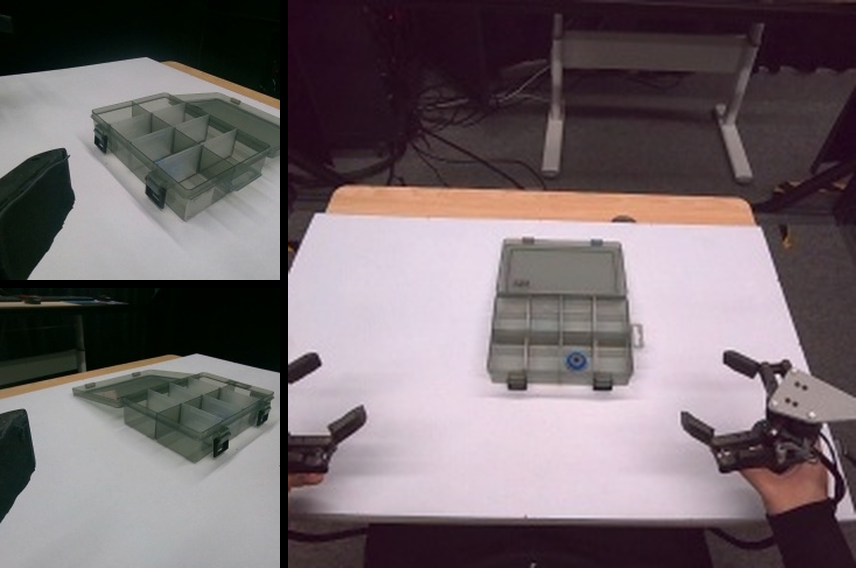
Prompt: Which has the larger distance to the camera, the surface at x=273, y=246 or the box at x=186, y=155?
Response: It's the box at x=186, y=155.

Prompt: From the camera, how far is the surface at x=265, y=224? In centimeters, please. A rough figure will do.
Response: I'd say 23 centimetres.

Prompt: Judging from the image, how far is the surface at x=148, y=257 from the box at x=186, y=155? In centimeters, please. A rough figure will do.
Response: They're about 11 centimetres apart.

Prompt: Compared with the surface at x=148, y=257, is the surface at x=241, y=106 closer to the camera? Yes or no?
Response: No.

